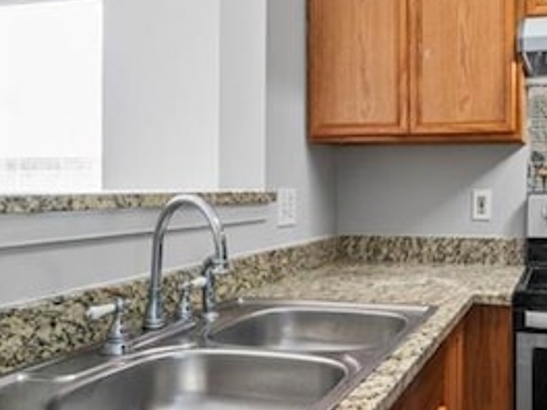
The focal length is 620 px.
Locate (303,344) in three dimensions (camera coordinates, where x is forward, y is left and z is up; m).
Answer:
(1.61, -0.09, -0.36)

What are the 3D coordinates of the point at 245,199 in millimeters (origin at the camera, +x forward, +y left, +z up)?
(1899, 67, 15)

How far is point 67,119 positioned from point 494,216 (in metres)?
2.20

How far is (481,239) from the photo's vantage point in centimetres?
230

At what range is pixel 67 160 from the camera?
341 cm

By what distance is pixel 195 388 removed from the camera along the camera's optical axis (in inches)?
51.3

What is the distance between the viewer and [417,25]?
212cm

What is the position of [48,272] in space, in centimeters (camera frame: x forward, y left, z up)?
(128, 40, -13)

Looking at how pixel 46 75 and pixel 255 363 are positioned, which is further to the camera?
pixel 46 75

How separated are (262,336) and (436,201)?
1.10 metres

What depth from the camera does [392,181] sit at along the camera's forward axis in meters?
2.49

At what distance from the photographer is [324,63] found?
2.29 m

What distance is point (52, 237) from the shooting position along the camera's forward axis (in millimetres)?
1285

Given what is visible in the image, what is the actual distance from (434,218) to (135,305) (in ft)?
4.41

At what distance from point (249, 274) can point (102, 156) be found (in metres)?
1.62

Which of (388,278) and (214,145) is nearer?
(388,278)

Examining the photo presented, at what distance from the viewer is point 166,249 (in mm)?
1576

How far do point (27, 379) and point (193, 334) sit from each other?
0.36 m

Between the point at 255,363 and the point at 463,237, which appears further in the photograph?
the point at 463,237

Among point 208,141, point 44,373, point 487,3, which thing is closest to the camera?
point 44,373

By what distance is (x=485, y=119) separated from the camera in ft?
6.57

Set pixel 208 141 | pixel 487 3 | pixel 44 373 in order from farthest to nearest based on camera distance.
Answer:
pixel 208 141
pixel 487 3
pixel 44 373

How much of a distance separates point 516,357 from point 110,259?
1.08m
